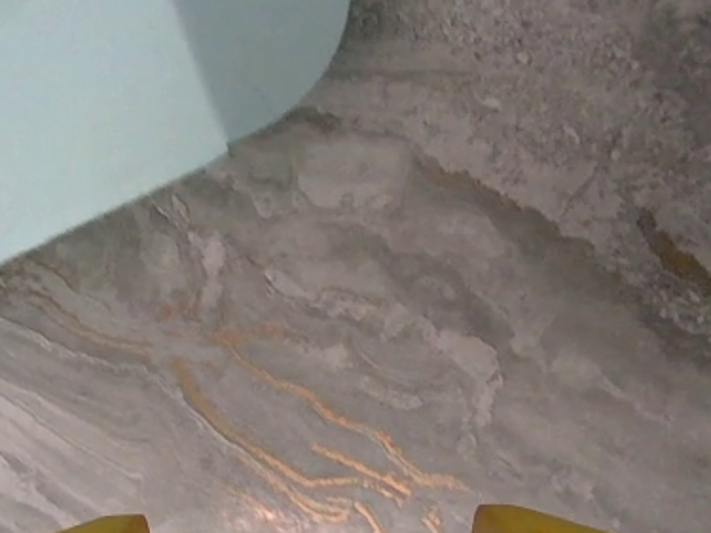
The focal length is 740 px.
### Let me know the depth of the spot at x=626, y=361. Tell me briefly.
5.2 in, roughly.

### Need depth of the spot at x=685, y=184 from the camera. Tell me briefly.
The camera is 5.0 in from the spot at x=685, y=184.

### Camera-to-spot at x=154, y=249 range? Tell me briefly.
About 6.7 in from the camera.

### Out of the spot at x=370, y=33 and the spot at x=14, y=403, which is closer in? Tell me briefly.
The closer one is the spot at x=370, y=33.

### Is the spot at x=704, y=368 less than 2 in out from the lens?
No

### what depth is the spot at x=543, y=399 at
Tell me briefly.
About 5.4 in.

